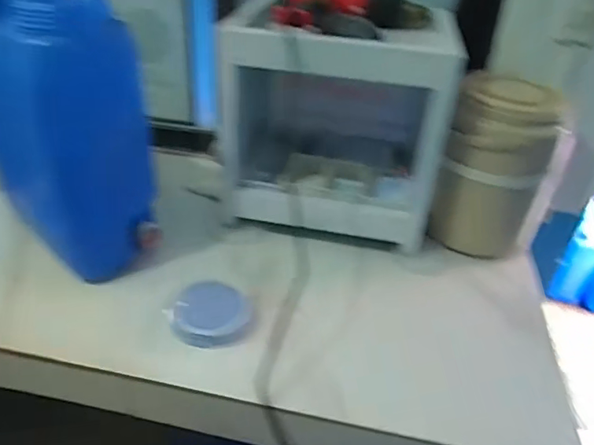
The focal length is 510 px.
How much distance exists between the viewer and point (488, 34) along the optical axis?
0.903 m

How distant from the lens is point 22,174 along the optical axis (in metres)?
0.746

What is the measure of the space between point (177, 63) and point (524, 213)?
0.739 meters

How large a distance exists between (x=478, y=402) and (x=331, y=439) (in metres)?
0.225

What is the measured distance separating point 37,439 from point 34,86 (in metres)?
1.082

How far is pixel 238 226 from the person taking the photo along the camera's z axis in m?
0.956

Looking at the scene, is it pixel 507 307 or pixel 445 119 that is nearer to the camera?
pixel 445 119

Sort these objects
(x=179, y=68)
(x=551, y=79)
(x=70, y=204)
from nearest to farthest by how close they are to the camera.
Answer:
(x=70, y=204) → (x=551, y=79) → (x=179, y=68)

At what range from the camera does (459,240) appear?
3.056 feet

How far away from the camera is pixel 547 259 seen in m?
1.161

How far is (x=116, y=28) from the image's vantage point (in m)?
0.653

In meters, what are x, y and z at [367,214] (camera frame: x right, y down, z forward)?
(0.126, -0.015, 0.912)

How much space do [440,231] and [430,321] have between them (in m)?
0.170

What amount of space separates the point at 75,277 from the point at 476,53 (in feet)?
2.615

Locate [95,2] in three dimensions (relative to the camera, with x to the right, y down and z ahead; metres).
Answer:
(-0.253, -0.276, 0.632)

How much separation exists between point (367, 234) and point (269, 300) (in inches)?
10.61

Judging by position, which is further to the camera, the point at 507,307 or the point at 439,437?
the point at 507,307

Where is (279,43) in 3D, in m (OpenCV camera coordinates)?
(-0.025, -0.260, 0.739)

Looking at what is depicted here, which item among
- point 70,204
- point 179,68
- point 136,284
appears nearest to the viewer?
point 70,204

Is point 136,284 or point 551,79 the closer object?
point 136,284

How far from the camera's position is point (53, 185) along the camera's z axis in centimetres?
69.0

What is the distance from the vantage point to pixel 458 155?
2.737ft

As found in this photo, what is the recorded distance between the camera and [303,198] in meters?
0.948
